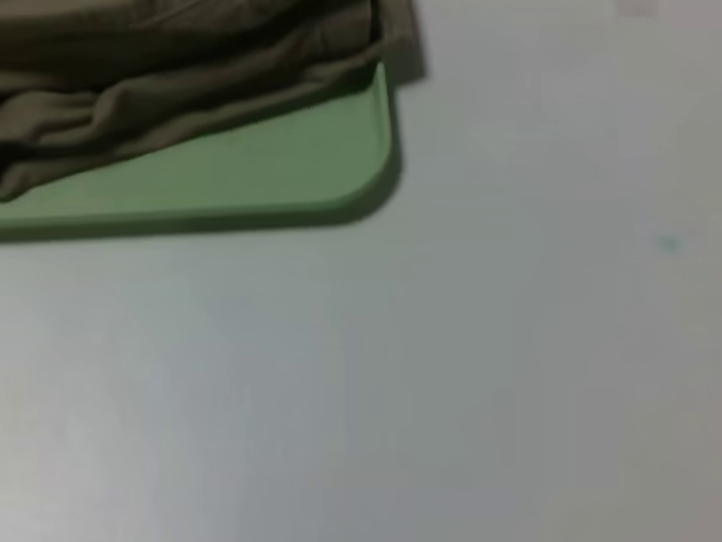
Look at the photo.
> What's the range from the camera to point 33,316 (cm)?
38.7
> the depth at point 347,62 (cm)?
42.7
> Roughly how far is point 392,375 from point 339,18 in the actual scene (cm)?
15.4
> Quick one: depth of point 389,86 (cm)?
44.4
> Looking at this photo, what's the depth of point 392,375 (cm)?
38.0
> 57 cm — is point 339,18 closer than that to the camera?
yes
